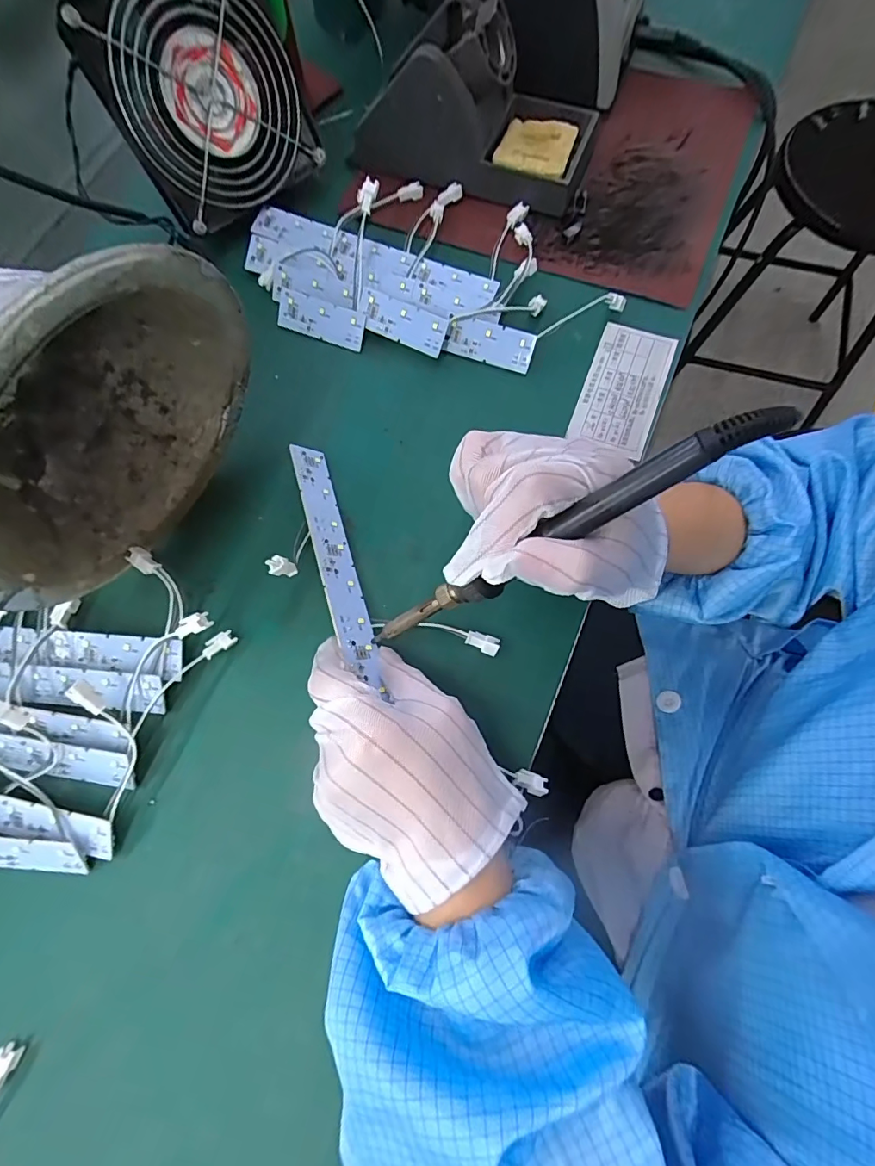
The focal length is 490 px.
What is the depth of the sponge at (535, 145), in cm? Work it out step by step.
Opposite edges: (502, 136), (571, 154)
Real size across the view ~ 5.4 cm
Size in pixels = sqrt((571 - 502)**2 + (154 - 136)**2) = 71 px
Depth = focal length * real size / size in pixels = 490 * 5.4 / 71 = 37.3 cm
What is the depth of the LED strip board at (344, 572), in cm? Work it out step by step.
Opposite edges: (305, 448), (369, 686)
Real size across the view ~ 14.6 cm
Size in pixels = sqrt((369 - 305)**2 + (686 - 448)**2) = 246 px
Depth = focal length * real size / size in pixels = 490 * 14.6 / 246 = 29.1 cm
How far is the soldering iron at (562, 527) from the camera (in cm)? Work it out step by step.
Opposite edges: (378, 635), (788, 405)
Real size across the view ~ 20.8 cm
Size in pixels = sqrt((788 - 378)**2 + (635 - 405)**2) = 470 px
Depth = focal length * real size / size in pixels = 490 * 20.8 / 470 = 21.7 cm
